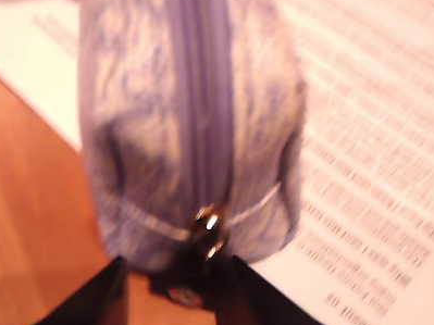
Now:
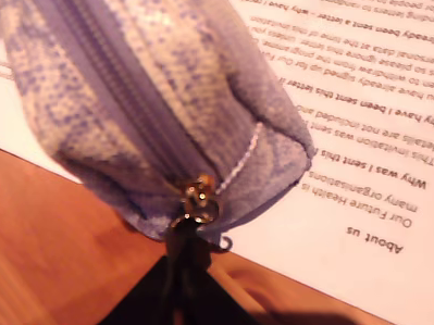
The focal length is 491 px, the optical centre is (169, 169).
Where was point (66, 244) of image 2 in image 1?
[65, 205]
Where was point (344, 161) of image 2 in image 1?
[344, 231]
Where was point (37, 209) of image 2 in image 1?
[47, 162]
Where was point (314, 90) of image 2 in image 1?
[338, 160]
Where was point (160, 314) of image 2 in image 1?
on the gripper
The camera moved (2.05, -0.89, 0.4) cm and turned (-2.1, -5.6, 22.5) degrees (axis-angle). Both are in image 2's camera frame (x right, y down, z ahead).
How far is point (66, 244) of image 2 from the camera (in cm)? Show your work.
Same point in image 1: (65, 205)
Lens distortion: small
Without the rotation = (65, 205) rotated by (2.1, 5.6, -22.5) degrees = (131, 214)
Disparity in x = 131 - 66 = 65 px
Pixels from centre = 131 - 169 = -38 px
Depth = (focal length · move right - pixels from centre · move ahead) / disparity = (491 · 2.05 - (-38) · 0.4) / 65 = (1006.55 - (-15.2)) / 65 = 1021.75 / 65 = 15.7 cm
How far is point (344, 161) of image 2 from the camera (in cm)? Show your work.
Same point in image 1: (344, 231)
Lens distortion: small
Without the rotation = (344, 231) rotated by (2.1, 5.6, -22.5) degrees = (406, 131)
Disparity in x = 406 - 344 = 62 px
Pixels from centre = 406 - 169 = 237 px
Depth = (focal length · move right - pixels from centre · move ahead) / disparity = (491 · 2.05 - 237 · 0.4) / 62 = (1006.55 - 94.8) / 62 = 911.75 / 62 = 14.7 cm
